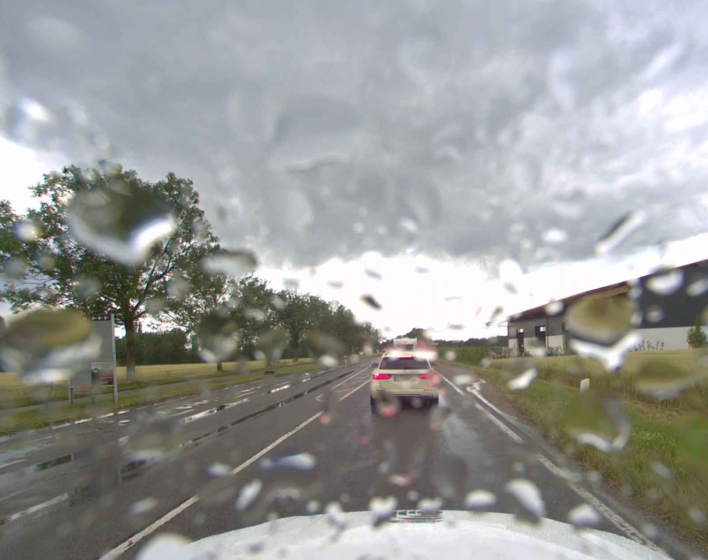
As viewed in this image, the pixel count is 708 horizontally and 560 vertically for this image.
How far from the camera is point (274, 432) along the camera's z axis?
8.07 metres

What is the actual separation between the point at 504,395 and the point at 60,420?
13.2 meters

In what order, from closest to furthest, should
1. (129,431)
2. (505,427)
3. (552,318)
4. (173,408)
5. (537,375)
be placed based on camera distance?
(505,427) < (129,431) < (173,408) < (537,375) < (552,318)

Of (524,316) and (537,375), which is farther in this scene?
(524,316)

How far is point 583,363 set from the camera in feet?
58.2

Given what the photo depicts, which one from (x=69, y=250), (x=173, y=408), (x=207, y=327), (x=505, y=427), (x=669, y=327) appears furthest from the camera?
(x=669, y=327)

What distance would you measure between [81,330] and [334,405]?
10.8 m

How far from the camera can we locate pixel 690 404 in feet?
31.4

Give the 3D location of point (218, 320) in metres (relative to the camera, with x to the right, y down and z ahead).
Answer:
(-12.66, 4.00, 42.59)

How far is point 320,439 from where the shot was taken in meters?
7.20

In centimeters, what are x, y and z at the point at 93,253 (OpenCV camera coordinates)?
(-1496, -131, 2753)

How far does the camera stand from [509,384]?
1529 centimetres

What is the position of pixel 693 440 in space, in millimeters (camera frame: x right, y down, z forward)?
(4912, 2244, 5475)

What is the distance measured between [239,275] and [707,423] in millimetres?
39703

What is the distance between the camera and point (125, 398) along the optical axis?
1926 cm

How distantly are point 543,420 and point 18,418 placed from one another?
15.4 m

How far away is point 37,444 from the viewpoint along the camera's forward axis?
890 centimetres

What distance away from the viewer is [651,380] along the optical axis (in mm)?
11323

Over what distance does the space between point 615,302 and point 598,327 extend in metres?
5.07

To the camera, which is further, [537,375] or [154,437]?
[537,375]

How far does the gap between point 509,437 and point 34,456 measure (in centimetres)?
829

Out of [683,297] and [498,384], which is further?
[683,297]

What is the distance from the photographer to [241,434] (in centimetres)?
804
